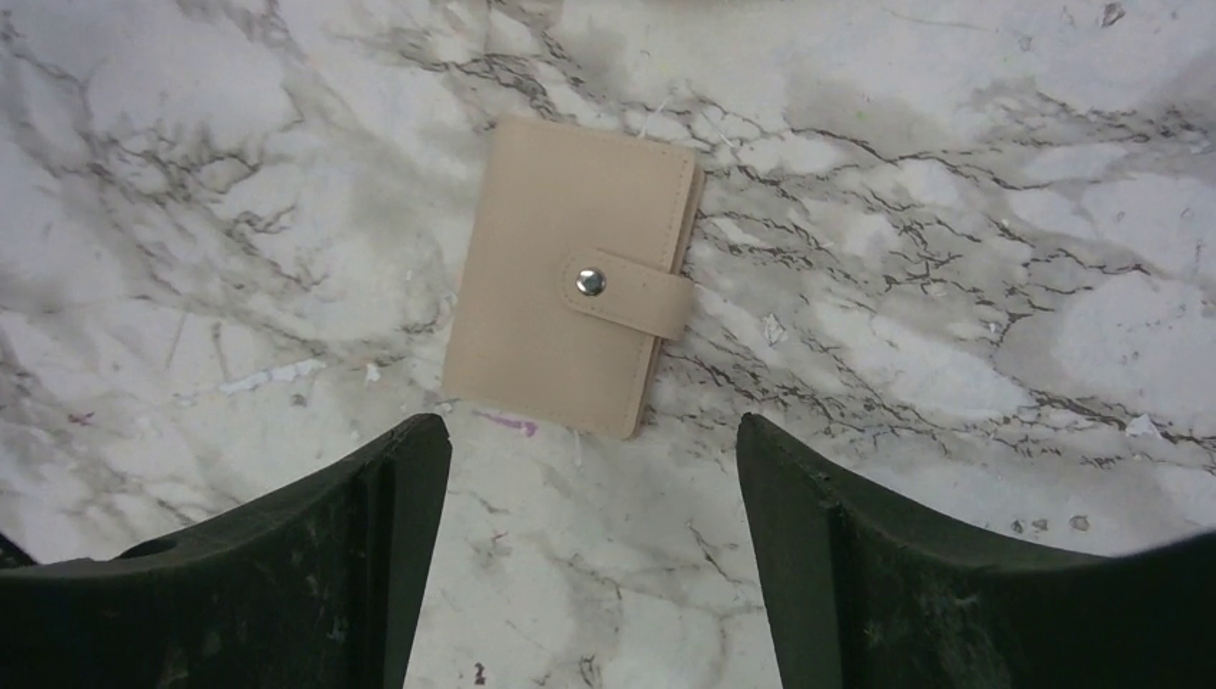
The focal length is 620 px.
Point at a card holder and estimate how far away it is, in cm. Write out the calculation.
Location: (574, 294)
Endpoints: (549, 420), (610, 132)
Size in pixels = sqrt((610 - 549)^2 + (420 - 132)^2) = 294 px
Actual size: about 10.9 cm
Depth = focal length * actual size / size in pixels = 620 * 10.9 / 294 = 23.0 cm
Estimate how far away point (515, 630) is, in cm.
25.1
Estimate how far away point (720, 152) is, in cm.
22.3
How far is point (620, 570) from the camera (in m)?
0.24
